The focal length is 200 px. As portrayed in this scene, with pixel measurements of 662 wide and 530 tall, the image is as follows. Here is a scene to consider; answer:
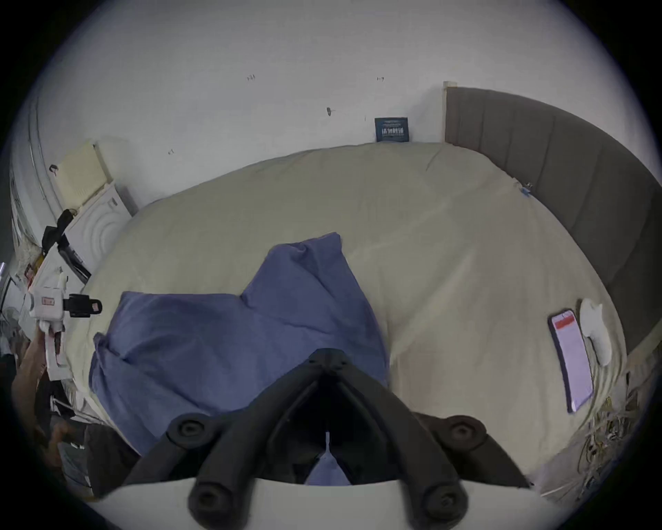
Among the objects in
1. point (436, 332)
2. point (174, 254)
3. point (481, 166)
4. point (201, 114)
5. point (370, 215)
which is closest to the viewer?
point (436, 332)

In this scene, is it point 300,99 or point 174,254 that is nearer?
point 174,254

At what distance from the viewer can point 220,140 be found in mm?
817

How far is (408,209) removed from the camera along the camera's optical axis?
0.37m

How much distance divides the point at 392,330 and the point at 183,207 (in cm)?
90.2

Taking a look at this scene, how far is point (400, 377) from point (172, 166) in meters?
1.48

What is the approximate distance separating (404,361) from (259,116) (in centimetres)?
111.4

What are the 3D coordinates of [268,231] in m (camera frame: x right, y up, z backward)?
(-0.132, 0.073, -0.398)

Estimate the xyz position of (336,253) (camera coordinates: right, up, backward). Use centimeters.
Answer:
(0.9, 1.8, -30.4)

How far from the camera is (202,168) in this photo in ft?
2.99

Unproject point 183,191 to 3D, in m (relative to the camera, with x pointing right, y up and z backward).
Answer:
(-0.895, 0.451, -0.921)

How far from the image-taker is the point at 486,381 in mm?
153

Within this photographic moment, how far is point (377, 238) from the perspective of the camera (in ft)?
1.08

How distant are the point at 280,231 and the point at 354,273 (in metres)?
0.19

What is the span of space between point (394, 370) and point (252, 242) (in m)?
0.34

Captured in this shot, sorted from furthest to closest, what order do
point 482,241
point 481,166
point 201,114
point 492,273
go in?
1. point 201,114
2. point 481,166
3. point 482,241
4. point 492,273

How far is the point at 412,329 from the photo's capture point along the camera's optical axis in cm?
21.7

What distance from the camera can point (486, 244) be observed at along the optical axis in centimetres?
27.1

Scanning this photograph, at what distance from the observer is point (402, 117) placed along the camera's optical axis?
2.544ft

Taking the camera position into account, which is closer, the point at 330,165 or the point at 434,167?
the point at 434,167

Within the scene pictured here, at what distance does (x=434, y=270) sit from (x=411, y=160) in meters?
0.47

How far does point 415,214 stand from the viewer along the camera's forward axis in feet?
1.16

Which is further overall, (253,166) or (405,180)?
(253,166)
